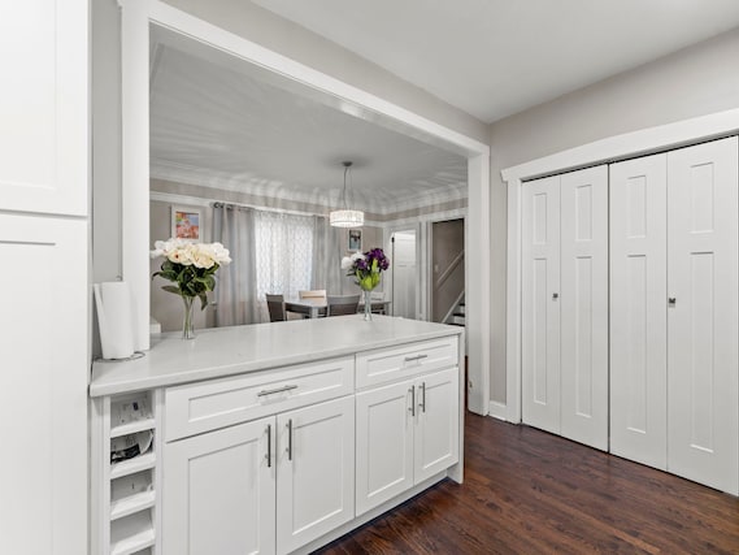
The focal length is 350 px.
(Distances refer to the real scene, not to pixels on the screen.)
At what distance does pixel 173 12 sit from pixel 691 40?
277 cm

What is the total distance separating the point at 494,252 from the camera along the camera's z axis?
10.3 ft

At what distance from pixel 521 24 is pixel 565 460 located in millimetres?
2668

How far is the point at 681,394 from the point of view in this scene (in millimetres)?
2173

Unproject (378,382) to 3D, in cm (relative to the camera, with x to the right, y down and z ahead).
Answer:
(4, 49, 166)

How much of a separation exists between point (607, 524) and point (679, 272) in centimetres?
149

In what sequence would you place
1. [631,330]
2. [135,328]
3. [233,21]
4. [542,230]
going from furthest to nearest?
1. [542,230]
2. [631,330]
3. [233,21]
4. [135,328]

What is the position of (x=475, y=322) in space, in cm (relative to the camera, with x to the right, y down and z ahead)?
(95, 41, 318)

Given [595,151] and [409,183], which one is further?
[409,183]

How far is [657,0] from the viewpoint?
1770 millimetres

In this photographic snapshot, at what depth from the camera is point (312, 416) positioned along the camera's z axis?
1.42 m

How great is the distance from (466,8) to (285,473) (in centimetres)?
233

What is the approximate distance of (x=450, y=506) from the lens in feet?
6.10

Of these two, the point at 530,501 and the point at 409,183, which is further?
the point at 409,183

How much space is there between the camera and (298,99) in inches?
110

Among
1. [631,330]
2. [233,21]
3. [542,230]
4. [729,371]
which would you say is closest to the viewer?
[233,21]

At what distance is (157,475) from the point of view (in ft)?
3.53

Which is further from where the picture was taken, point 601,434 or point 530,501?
point 601,434

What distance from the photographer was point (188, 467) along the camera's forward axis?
113 cm

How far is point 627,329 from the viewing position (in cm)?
239

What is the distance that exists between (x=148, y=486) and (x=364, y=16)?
2.29 meters

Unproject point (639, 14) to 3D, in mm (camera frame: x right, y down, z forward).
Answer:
(1410, -1371, 1869)

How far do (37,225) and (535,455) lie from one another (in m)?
2.83
